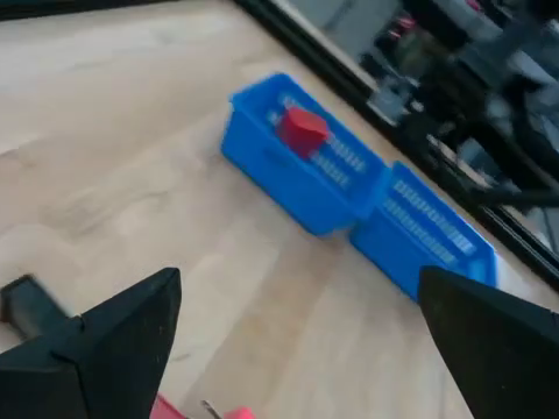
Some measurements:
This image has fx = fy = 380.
In this picture, how far from the camera is the spot at pixel (26, 82), in cm? Roughly is fine. Answer: Approximately 28 cm.
Is the camera closer to the spot at pixel (199, 370) than to the spot at pixel (326, 40)? Yes or no? Answer: Yes.
Estimate the distance from the camera to the spot at pixel (178, 350). Use cm. Roughly is fine. Answer: Approximately 23 cm.
farther from camera: the spot at pixel (341, 270) than the spot at pixel (315, 158)? Yes or no? Answer: No.
Quick one: depth of the spot at pixel (257, 73), in cm? Roughly is fine. Answer: Approximately 49 cm.
